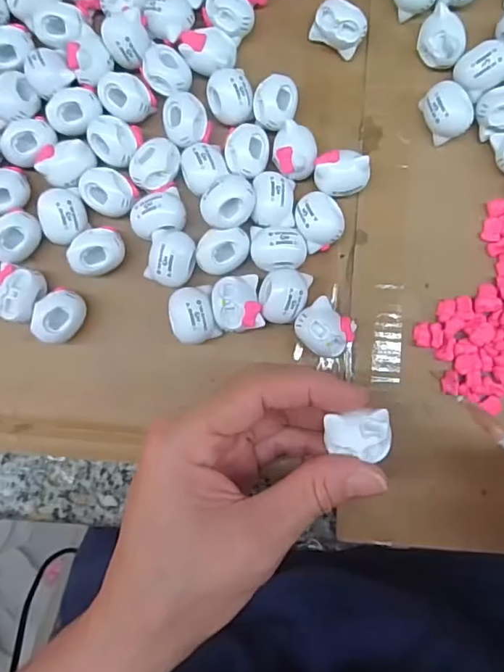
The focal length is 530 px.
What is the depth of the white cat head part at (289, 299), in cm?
24.6
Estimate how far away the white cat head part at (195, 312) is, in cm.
24.3
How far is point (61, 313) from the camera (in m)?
0.235
